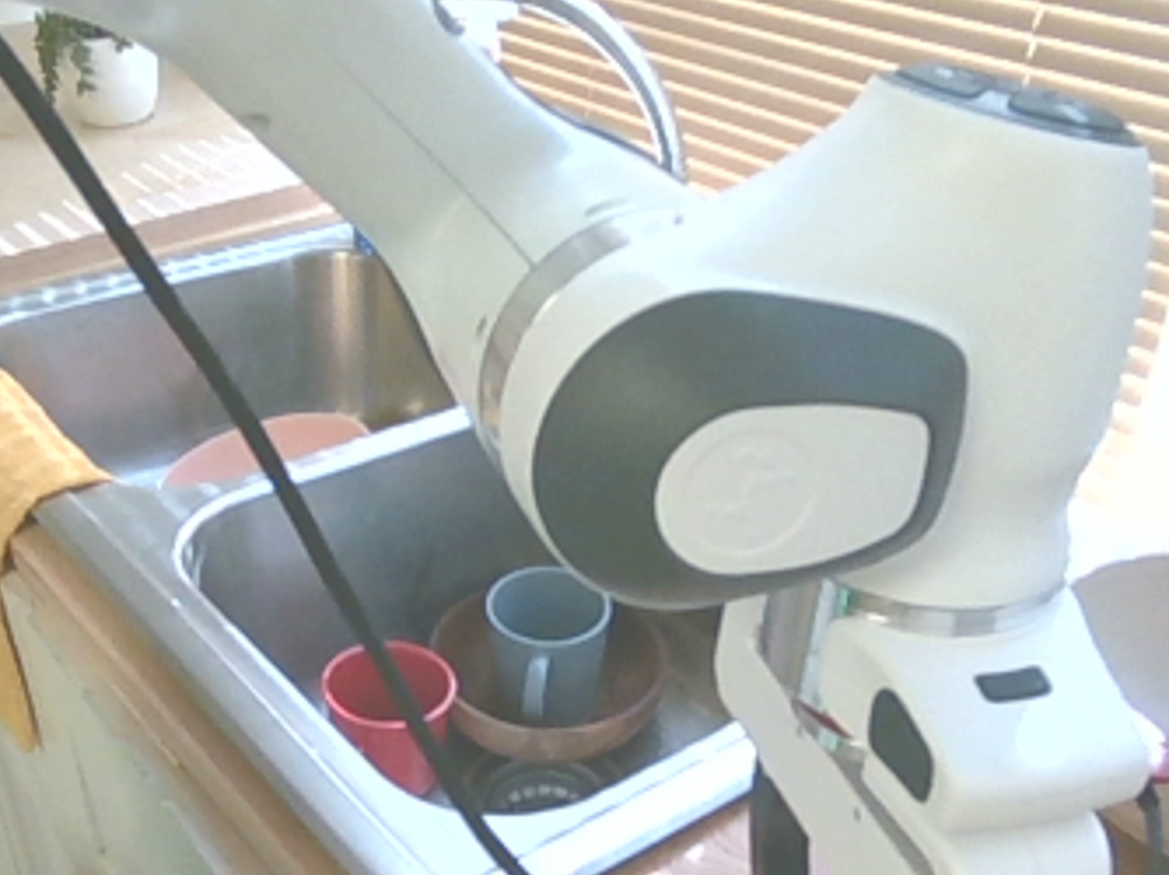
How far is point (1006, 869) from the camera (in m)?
0.373
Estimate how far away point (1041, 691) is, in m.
0.381
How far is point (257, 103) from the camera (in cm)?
36.2
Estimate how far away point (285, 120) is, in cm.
36.7
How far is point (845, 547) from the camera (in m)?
0.339
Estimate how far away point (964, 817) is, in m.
0.364
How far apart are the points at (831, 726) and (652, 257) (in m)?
0.173
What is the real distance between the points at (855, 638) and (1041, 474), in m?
0.067
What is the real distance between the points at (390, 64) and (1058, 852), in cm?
27.9
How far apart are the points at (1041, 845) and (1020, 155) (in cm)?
18.0
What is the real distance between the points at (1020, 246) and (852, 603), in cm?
10.8
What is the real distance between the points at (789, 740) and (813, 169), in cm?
21.8
